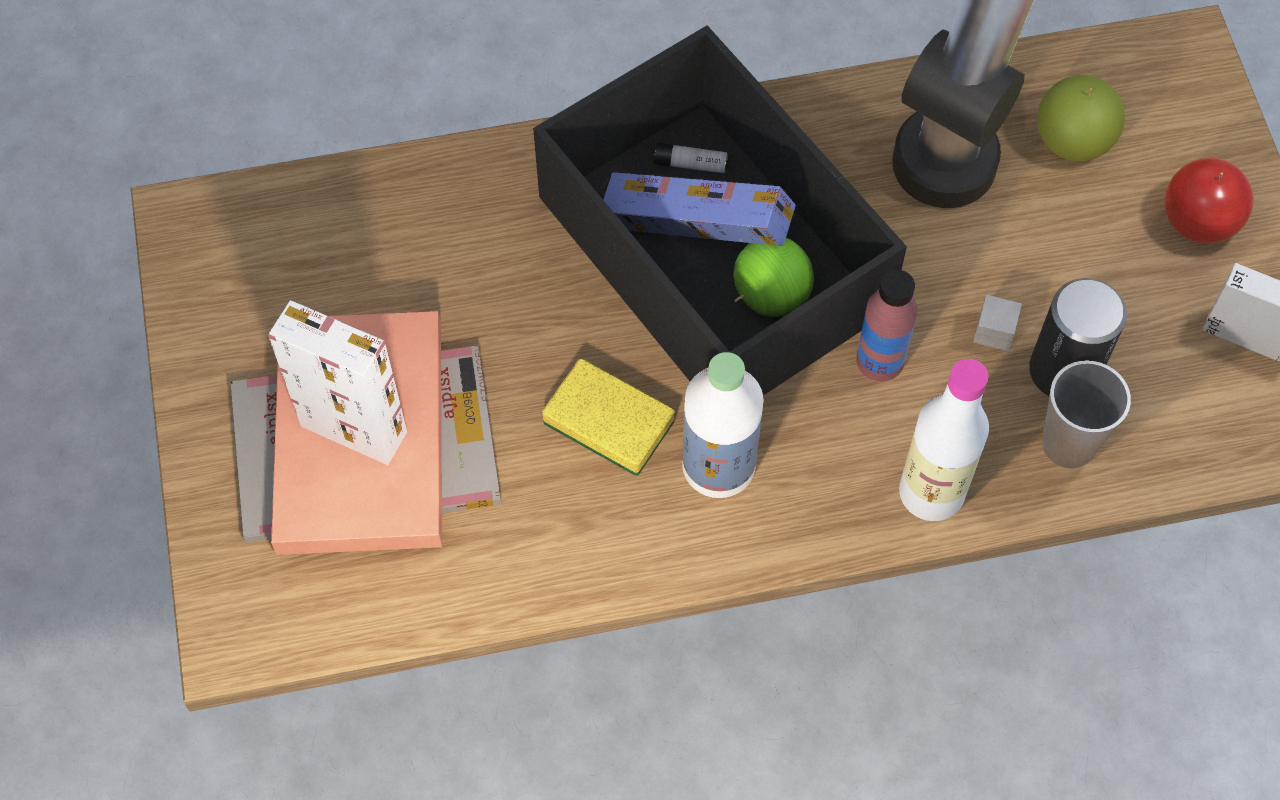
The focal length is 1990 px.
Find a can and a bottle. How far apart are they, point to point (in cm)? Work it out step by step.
Can: pixel (1077, 329), depth: about 173.7 cm
Bottle: pixel (721, 427), depth: about 167.5 cm
Difference in the image plane: about 32.5 cm
Depth difference = 173.7 - 167.5 = 6.2 cm
Straight-line distance = sqrt(difference in the image plane^2 + depth difference^2) = sqrt(32.5^2 + 6.2^2) = 33.1 cm
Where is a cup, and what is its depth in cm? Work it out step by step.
Pixel: (1085, 406)
Opposite edges: (1045, 451), (1113, 369)
Size in pixels = sqrt((1113 - 1045)^2 + (451 - 369)^2) = 107 px
Real size: about 9.9 cm
Depth = focal length * real size / size in pixels = 1990 * 9.9 / 107 = 184.1 cm
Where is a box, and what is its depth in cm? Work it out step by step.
Pixel: (701, 208)
Opposite edges: (696, 237), (701, 180)
Size in pixels = sqrt((701 - 696)^2 + (237 - 180)^2) = 57 px
Real size: about 5.3 cm
Depth = focal length * real size / size in pixels = 1990 * 5.3 / 57 = 185.0 cm
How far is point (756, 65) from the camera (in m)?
2.910
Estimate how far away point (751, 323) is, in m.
1.875
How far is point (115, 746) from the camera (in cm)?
245.9
